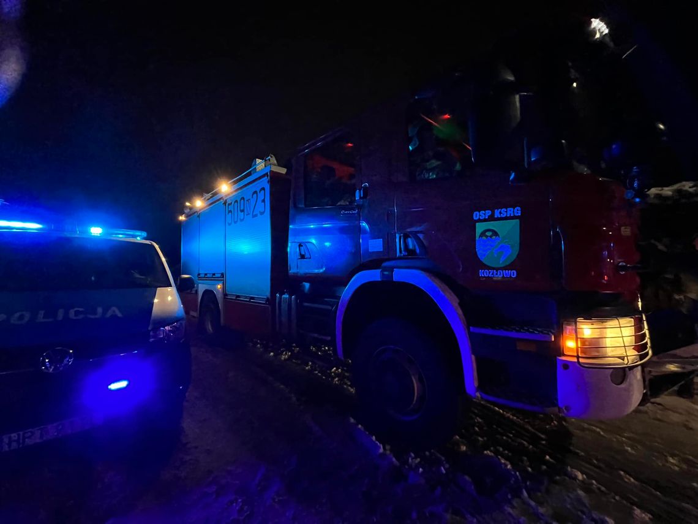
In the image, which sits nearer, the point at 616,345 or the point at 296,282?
the point at 616,345

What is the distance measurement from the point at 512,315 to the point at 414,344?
785 millimetres

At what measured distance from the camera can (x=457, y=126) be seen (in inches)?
109

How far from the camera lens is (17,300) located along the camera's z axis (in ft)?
8.63

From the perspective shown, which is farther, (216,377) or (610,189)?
(216,377)

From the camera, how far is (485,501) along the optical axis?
2236mm

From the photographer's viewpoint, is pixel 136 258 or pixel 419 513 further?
pixel 136 258

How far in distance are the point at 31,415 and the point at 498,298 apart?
3.30 m

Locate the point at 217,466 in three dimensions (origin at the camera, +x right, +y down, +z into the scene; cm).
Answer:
(-101, 157, 268)

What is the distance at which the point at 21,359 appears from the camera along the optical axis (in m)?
2.35

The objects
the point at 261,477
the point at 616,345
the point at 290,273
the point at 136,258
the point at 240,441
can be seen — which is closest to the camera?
the point at 616,345

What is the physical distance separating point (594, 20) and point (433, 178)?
4.56 feet

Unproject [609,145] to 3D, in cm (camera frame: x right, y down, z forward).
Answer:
(180, -80, 240)

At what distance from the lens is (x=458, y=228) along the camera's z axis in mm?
2641

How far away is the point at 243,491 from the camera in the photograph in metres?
2.37

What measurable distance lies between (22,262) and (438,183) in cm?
361

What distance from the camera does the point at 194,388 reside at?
432cm

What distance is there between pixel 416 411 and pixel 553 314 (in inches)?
53.2

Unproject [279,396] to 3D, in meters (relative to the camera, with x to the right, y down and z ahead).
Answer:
(-0.79, 1.54, 3.98)

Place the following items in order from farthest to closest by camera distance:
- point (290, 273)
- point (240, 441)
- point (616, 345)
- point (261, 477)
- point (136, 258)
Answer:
point (290, 273), point (136, 258), point (240, 441), point (261, 477), point (616, 345)

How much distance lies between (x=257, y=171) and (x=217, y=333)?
3.51 m

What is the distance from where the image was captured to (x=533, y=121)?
2.27 metres

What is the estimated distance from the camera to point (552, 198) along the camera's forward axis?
2193 millimetres
